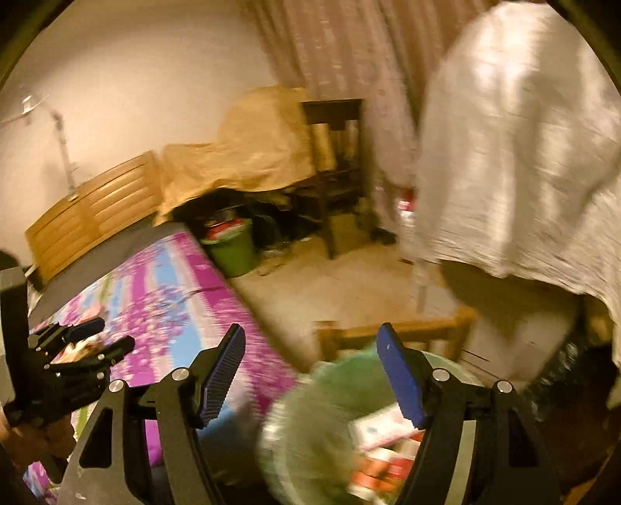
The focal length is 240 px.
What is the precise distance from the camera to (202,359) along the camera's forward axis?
92mm

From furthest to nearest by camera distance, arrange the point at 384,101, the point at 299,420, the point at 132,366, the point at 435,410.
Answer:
the point at 384,101 > the point at 132,366 > the point at 299,420 > the point at 435,410

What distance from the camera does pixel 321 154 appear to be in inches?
48.83

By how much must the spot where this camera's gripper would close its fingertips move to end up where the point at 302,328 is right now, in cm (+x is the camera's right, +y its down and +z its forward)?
(-3.7, 26.1, 95.4)

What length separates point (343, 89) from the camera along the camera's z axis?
1.23m

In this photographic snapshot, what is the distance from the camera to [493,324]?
503 millimetres

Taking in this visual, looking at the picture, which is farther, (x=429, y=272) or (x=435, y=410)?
(x=429, y=272)

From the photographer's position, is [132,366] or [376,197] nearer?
[132,366]

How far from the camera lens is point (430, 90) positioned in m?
0.62

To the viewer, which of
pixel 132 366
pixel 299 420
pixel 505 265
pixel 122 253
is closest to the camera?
pixel 299 420

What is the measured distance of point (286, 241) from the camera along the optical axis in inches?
68.60

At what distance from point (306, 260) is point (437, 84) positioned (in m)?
1.27

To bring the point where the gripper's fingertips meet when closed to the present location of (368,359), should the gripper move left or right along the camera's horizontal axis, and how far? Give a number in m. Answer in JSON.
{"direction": "right", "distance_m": 0.072}

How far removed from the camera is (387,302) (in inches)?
44.09

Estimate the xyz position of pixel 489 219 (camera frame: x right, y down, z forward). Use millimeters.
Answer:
(294, -73, 306)

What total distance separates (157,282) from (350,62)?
60.27 inches

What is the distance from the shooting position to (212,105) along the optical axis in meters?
1.69

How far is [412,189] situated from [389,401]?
107.1 cm

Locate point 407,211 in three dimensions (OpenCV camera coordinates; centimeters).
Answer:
(51.7, -27.8, 117.5)

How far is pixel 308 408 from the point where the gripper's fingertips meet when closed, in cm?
19.4

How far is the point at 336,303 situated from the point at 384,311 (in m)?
0.25

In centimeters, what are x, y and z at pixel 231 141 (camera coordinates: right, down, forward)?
(-59.3, -92.0, 156.2)

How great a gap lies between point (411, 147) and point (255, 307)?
1158 mm

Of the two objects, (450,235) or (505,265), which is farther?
(450,235)

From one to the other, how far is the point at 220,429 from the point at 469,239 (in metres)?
0.50

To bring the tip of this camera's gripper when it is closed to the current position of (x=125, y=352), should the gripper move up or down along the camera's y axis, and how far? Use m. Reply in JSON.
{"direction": "down", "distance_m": 0.049}

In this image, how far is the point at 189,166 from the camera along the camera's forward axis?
141.5cm
